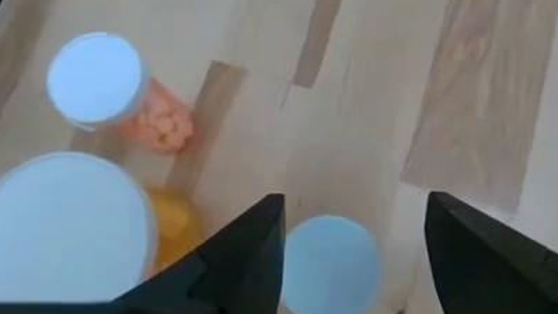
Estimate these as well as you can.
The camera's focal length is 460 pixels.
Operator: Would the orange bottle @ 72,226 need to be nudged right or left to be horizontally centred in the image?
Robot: Right.
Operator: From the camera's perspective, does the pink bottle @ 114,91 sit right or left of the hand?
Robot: Left.
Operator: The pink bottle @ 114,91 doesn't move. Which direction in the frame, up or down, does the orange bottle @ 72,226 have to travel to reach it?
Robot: Up.
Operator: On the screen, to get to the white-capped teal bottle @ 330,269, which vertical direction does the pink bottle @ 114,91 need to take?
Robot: Down.
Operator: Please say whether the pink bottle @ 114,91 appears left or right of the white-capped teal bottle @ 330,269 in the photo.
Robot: Left.
